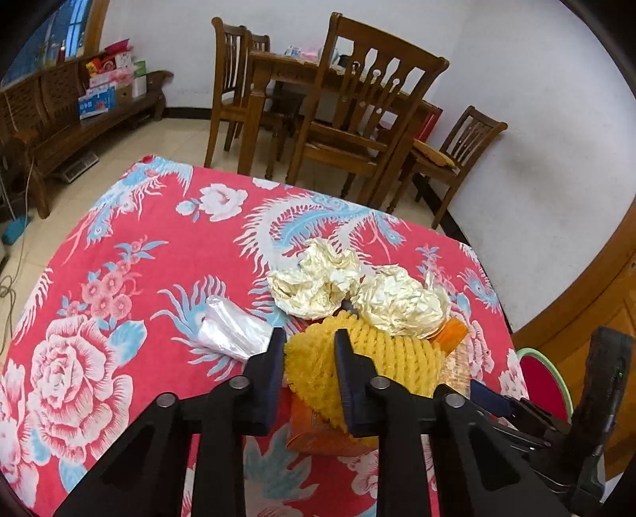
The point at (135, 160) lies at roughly 123.9 centimeters from the camera.
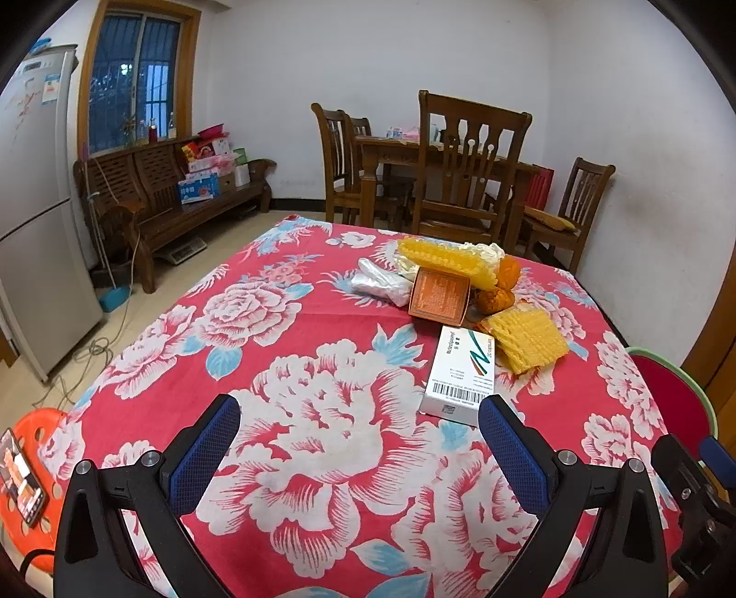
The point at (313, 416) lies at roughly 18.3 centimeters from the camera.
